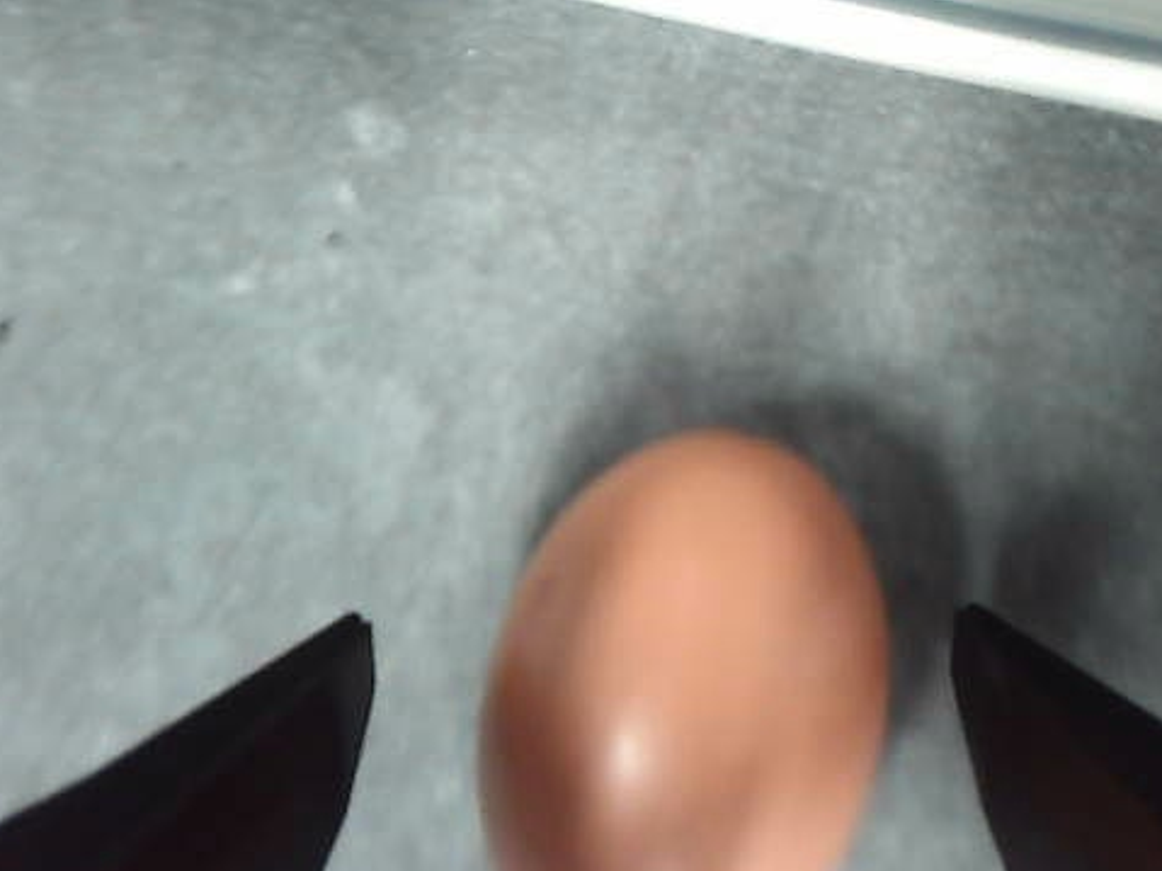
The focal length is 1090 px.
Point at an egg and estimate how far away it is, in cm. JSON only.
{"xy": [687, 682], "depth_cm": 10.6}
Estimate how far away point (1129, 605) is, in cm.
13.1
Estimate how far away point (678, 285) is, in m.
0.149
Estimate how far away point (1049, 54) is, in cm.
11.0
